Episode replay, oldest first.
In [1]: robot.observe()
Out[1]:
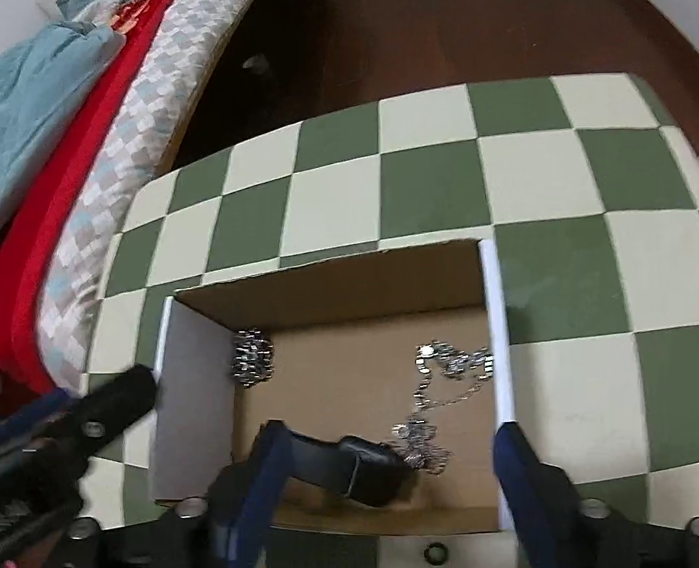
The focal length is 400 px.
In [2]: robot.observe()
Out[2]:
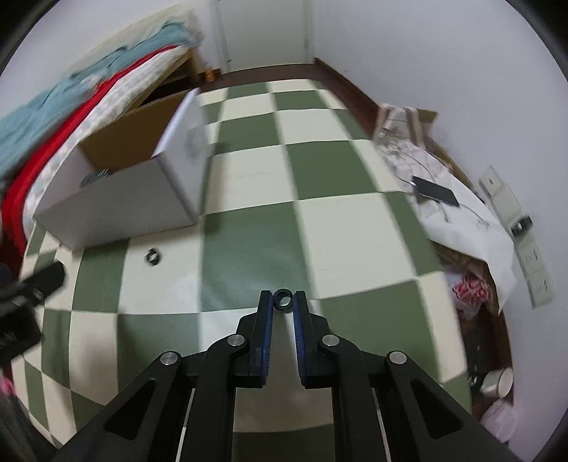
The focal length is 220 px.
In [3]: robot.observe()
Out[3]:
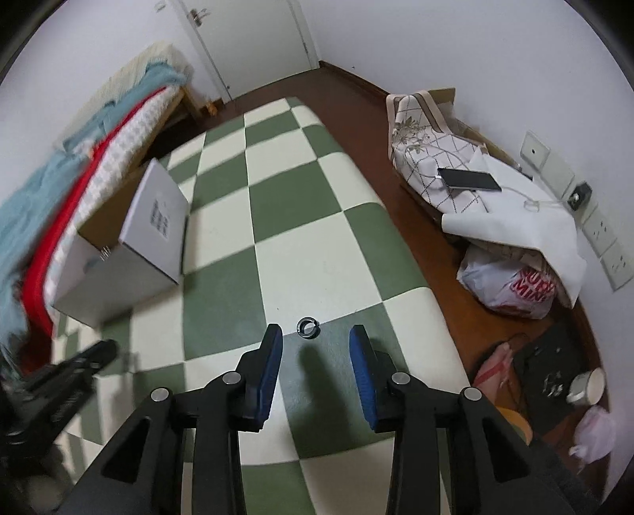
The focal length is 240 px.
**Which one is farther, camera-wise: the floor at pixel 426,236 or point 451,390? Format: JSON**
{"answer": "floor at pixel 426,236"}

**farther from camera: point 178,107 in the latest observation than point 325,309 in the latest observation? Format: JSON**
{"answer": true}

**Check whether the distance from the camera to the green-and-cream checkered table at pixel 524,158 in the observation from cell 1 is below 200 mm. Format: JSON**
{"answer": false}

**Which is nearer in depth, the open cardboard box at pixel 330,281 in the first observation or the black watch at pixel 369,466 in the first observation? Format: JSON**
{"answer": "black watch"}

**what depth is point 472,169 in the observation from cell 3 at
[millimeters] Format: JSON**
{"answer_mm": 470}

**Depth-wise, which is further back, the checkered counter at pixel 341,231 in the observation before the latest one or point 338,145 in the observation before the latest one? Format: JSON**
{"answer": "point 338,145 in the observation before the latest one"}

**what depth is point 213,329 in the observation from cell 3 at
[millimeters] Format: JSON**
{"answer_mm": 161}

